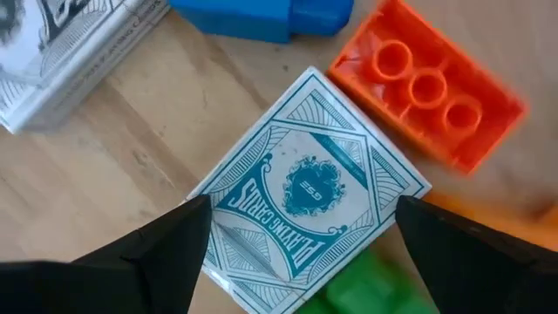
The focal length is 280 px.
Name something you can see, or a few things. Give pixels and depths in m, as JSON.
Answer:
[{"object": "teal card box", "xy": [310, 196], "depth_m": 0.104}]

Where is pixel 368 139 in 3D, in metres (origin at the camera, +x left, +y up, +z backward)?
(-0.030, 0.007, -0.099)

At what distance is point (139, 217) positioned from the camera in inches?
4.60

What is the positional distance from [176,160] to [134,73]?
0.036 m

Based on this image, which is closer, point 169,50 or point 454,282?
point 454,282

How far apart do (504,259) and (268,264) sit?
74mm

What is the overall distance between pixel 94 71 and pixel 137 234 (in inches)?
2.82

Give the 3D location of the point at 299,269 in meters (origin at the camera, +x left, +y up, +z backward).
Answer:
(-0.007, -0.042, -0.108)

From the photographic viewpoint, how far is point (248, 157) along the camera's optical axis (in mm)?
103

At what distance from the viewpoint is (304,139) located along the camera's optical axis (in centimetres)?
10.0

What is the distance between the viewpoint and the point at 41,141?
0.112 metres

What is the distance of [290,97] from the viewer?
9.8 centimetres

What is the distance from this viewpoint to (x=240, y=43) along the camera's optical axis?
104mm

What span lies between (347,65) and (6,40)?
0.126 m

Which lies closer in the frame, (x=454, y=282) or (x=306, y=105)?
(x=454, y=282)

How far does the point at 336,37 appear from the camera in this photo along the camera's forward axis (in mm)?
103

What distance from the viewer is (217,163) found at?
11.2cm
